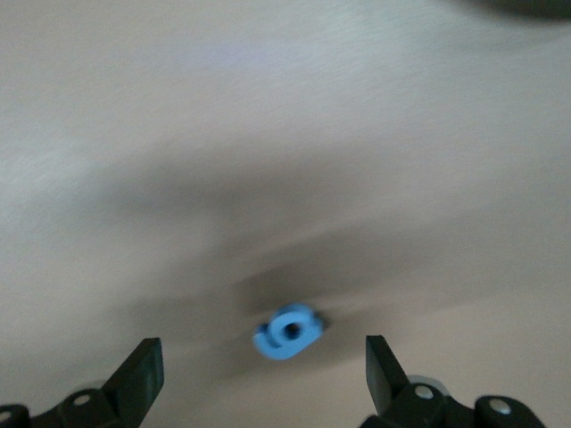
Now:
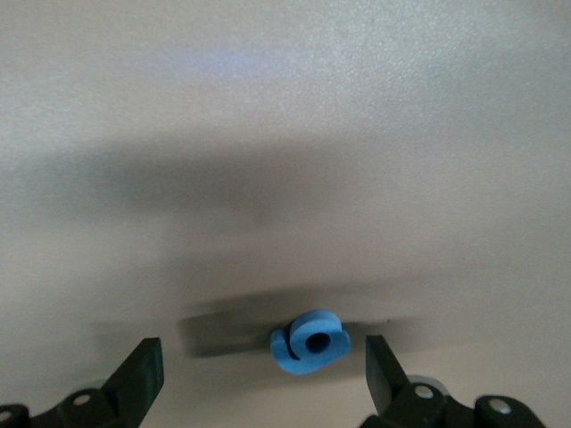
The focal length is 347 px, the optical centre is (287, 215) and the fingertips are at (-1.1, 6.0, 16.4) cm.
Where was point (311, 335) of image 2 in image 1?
[289, 326]
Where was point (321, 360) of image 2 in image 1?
[298, 346]
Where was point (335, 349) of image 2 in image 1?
[309, 335]
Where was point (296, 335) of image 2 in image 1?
[273, 327]
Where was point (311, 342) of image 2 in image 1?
[288, 331]
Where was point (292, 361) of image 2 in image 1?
[272, 349]
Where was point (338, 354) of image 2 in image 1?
[312, 339]
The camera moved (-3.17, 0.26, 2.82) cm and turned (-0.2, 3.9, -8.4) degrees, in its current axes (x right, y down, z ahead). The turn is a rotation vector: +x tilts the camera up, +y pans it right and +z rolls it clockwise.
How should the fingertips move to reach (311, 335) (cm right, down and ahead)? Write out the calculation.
In image 1: (289, 326)
Lens distortion: small
With the camera's turn undone = (289, 326) rotated by (0.2, -3.9, 8.4) degrees = (249, 322)
Disparity in x = 249 - 311 = -62 px
Pixels from centre = 249 - 287 = -38 px
Depth = (focal length × move right - pixels from centre × move ahead) / disparity = (347 × (-3.17) - (-38) × 2.82) / (-62) = (-1099.99 - (-107.16)) / (-62) = -992.83 / (-62) = 16.0 cm
Right of the camera = (x - centre x) × depth / focal length = (311 - 287) × 16.0 / 347 = 1.1 cm
Down from the camera = (y - centre y) × depth / focal length = (335 - 215) × 16.0 / 347 = 5.5 cm
Offset = (right, down, depth) - fingertips = (1.1, 5.5, 16.0) - (-1.1, 6.0, 16.4) = (2.2, -0.5, -0.4) cm
Between the fingers? maybe
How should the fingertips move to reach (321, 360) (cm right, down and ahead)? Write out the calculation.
In image 1: (298, 346)
Lens distortion: small
With the camera's turn undone = (298, 346) rotated by (0.2, -3.9, 8.4) degrees = (255, 343)
Disparity in x = 255 - 321 = -66 px
Pixels from centre = 255 - 287 = -32 px
Depth = (focal length × move right - pixels from centre × move ahead) / disparity = (347 × (-3.17) - (-32) × 2.82) / (-66) = (-1099.99 - (-90.24)) / (-66) = -1009.75 / (-66) = 15.3 cm
Right of the camera = (x - centre x) × depth / focal length = (321 - 287) × 15.3 / 347 = 1.5 cm
Down from the camera = (y - centre y) × depth / focal length = (360 - 215) × 15.3 / 347 = 6.4 cm
Offset = (right, down, depth) - fingertips = (1.5, 6.4, 15.3) - (-1.1, 6.0, 16.4) = (2.6, 0.4, -1.1) cm
Between the fingers? maybe
